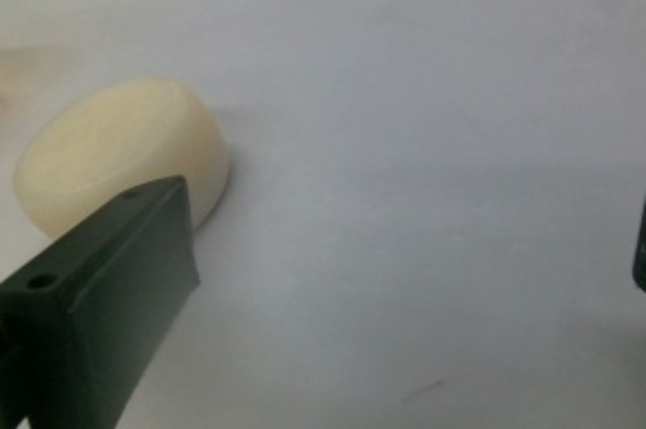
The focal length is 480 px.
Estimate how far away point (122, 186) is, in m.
0.144
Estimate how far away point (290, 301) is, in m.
0.141
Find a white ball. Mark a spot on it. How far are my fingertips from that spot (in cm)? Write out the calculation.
Where the fingertips would meet: pixel (406, 191), depth ≈ 11.2 cm
White ball: pixel (136, 135), depth ≈ 15.4 cm
Forward = object depth − fingertip depth = 15.4 − 11.2 = 4.2 cm
Right of the fingertips ≈ -8.4 cm
Down from the fingertips ≈ -1.5 cm
Straight-line distance = √(forward² + right² + down²) = √(4.2² + (-8.4)² + (-1.5)²) = 9.5 cm
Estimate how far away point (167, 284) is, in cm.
8.2
